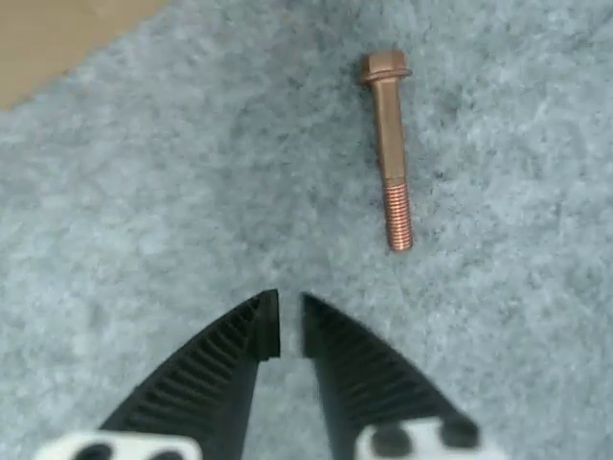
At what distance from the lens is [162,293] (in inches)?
6.86

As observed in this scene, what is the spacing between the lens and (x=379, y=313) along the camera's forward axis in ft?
0.597

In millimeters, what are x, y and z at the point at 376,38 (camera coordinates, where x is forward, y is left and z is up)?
(168, -28, 74)

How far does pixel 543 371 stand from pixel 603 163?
0.303 feet

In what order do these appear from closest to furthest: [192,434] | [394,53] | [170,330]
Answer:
1. [192,434]
2. [394,53]
3. [170,330]

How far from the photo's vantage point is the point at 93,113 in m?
0.164

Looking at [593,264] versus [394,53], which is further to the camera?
[593,264]

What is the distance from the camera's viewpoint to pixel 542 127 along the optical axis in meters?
0.176

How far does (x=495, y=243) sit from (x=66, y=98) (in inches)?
7.05

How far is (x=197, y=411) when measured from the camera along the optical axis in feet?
0.279

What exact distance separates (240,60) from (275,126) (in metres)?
0.028

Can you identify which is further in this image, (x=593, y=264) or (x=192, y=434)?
(x=593, y=264)

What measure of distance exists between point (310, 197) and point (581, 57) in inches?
4.83

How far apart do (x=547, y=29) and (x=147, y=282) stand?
188 mm

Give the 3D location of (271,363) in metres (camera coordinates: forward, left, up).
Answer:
(0.182, 0.014, -0.056)

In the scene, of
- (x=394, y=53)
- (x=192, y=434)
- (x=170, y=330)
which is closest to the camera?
(x=192, y=434)

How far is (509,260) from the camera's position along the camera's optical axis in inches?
7.19

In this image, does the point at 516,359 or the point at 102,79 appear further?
the point at 516,359

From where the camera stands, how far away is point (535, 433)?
194 millimetres

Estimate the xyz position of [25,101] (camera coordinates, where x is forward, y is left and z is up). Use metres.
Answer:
(0.162, 0.105, 0.048)

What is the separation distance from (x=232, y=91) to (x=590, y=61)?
14.4 centimetres

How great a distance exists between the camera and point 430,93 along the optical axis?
17.2 cm

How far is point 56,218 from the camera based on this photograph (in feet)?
0.551
